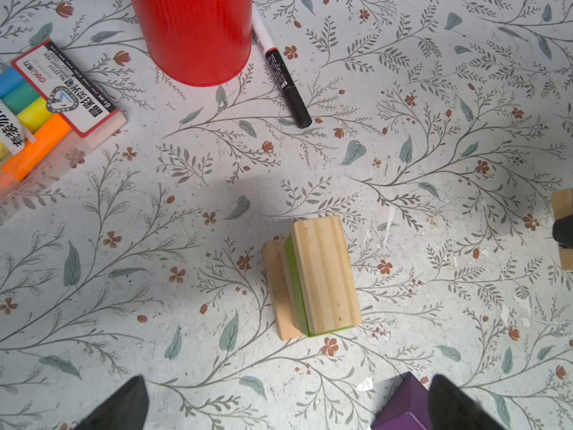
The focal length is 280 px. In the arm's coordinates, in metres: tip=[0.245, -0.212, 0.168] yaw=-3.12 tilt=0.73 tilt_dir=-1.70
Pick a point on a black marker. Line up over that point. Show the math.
Black marker: pixel (265, 42)
Spot straight below the gripper: (259, 343)
Error right in the picture ≈ 0.000 m
Error up in the picture ≈ 0.277 m
Picture right, in the arm's axes = (cos(yaw), sin(yaw)) = (cos(-3.12), sin(-3.12)) = (-1.000, -0.022)
Picture up, in the arm's axes = (-sin(yaw), cos(yaw)) = (0.022, -1.000)
Move = error right · picture right + error up · picture up = 0.000 · (-1.000, -0.022) + 0.277 · (0.022, -1.000) = (0.006, -0.277) m
New position = tip + move = (0.245, -0.212) + (0.006, -0.277) = (0.251, -0.489) m
Length of the move = √(0.006² + (-0.277)²) = 0.277 m
Lined up before moving (within 0.02 m)? 0.277 ≥ 0.02, so no
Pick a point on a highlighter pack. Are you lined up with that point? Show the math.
Highlighter pack: pixel (2, 138)
Spot straight below the gripper: (259, 343)
Error right in the picture ≈ -0.214 m
Error up in the picture ≈ 0.154 m
Picture right, in the arm's axes = (cos(yaw), sin(yaw)) = (cos(-3.12), sin(-3.12)) = (-1.000, -0.022)
Picture up, in the arm's axes = (-sin(yaw), cos(yaw)) = (0.022, -1.000)
Move = error right · picture right + error up · picture up = -0.214 · (-1.000, -0.022) + 0.154 · (0.022, -1.000) = (0.217, -0.149) m
New position = tip + move = (0.245, -0.212) + (0.217, -0.149) = (0.462, -0.361) m
Length of the move = √(0.217² + (-0.149)²) = 0.263 m
Lined up (within 0.02 m)? 0.263 ≥ 0.02, so no
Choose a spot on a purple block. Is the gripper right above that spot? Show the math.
Purple block: pixel (402, 425)
Spot straight below the gripper: (259, 343)
Error right in the picture ≈ 0.116 m
Error up in the picture ≈ -0.059 m
Picture right, in the arm's axes = (cos(yaw), sin(yaw)) = (cos(-3.12), sin(-3.12)) = (-1.000, -0.022)
Picture up, in the arm's axes = (-sin(yaw), cos(yaw)) = (0.022, -1.000)
Move = error right · picture right + error up · picture up = 0.116 · (-1.000, -0.022) + (-0.059) · (0.022, -1.000) = (-0.117, 0.056) m
New position = tip + move = (0.245, -0.212) + (-0.117, 0.056) = (0.128, -0.156) m
Length of the move = √((-0.117)² + 0.056²) = 0.130 m
Lined up (within 0.02 m)? 0.130 ≥ 0.02, so no
